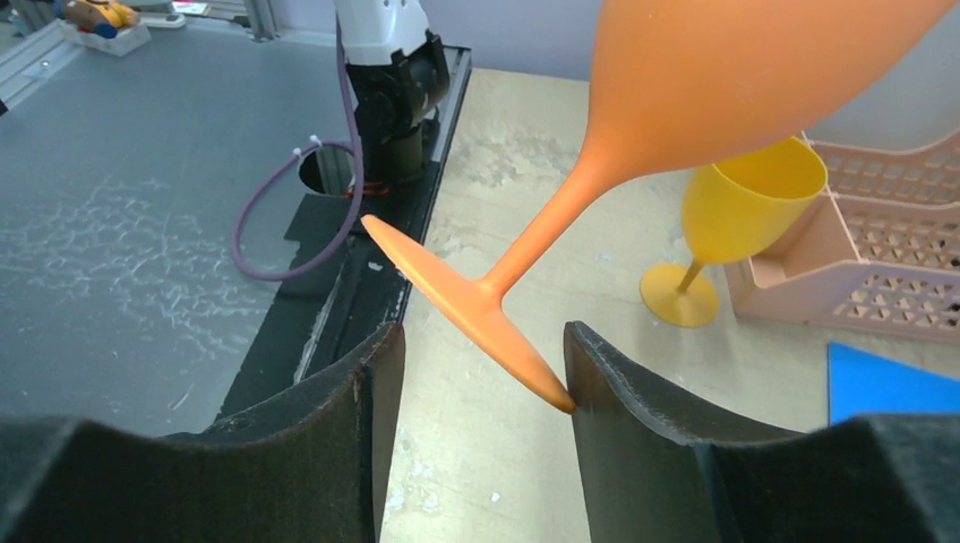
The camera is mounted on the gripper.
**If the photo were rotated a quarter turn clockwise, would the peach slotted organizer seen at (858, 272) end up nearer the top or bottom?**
bottom

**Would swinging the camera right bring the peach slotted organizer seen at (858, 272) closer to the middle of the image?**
yes

